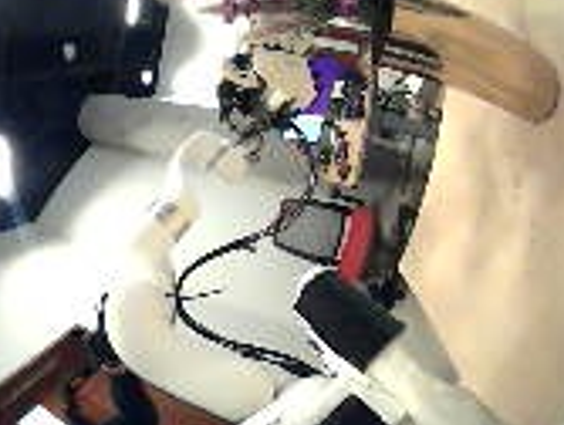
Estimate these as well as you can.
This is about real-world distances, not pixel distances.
- line length point (241,288) to point (248,386): 175 centimeters.
- line length point (79,116) to point (72,207): 113 centimeters.
- line length point (1,295) to point (221,217): 196 centimeters.
- point (72,207) depth estimate: 195 centimeters.
